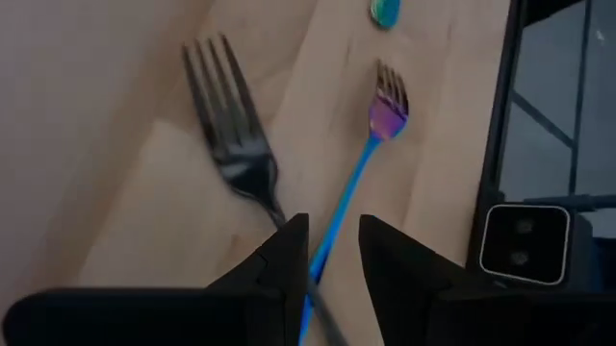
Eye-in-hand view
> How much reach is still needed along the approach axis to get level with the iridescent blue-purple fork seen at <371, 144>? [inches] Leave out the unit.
3
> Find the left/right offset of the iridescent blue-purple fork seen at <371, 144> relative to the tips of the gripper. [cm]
right by 2
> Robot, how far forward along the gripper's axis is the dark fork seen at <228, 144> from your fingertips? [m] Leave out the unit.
0.03
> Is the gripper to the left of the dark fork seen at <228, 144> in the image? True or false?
false
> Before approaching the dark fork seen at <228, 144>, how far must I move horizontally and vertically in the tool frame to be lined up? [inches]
left by 2, then up by 1
